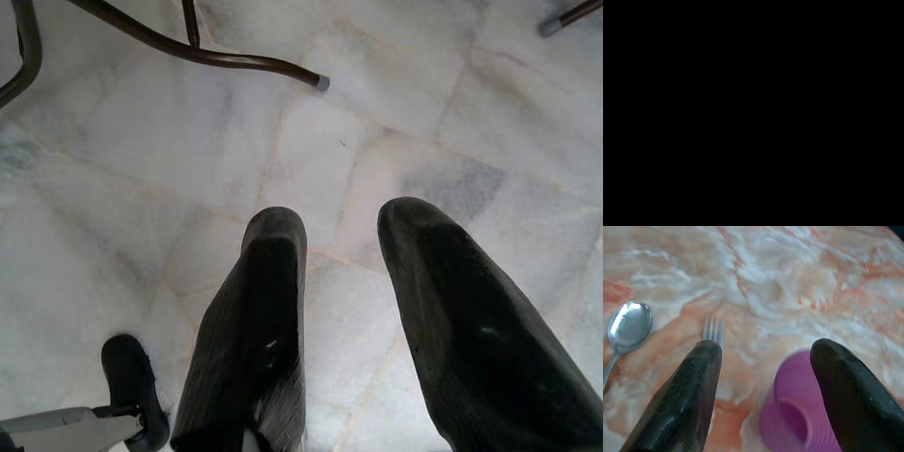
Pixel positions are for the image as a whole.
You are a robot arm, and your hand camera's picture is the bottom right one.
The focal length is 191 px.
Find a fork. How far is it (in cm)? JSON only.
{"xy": [714, 328], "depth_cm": 24.2}
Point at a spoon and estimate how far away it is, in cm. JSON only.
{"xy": [629, 325], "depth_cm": 20.1}
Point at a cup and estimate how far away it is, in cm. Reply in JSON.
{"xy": [790, 415], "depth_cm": 19.4}
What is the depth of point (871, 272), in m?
0.451
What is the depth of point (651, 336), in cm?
21.6
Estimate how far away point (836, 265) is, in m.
0.434
